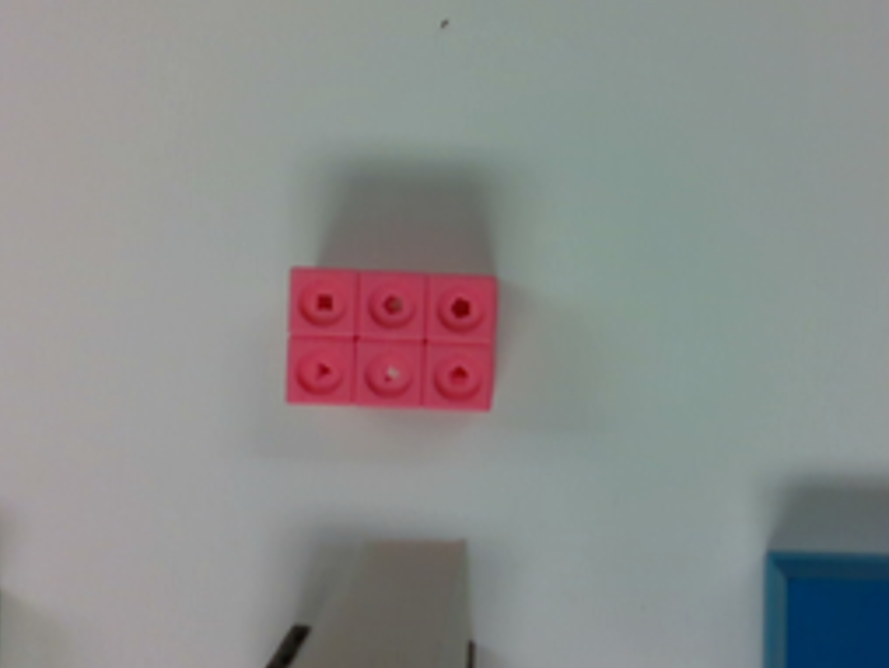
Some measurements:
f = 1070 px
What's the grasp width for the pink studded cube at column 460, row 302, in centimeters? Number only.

1.9

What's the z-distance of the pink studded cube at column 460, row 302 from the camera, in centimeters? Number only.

30.8

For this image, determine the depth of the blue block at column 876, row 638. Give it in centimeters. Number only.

30.6

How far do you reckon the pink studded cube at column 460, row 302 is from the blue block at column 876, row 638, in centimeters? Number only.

15.1

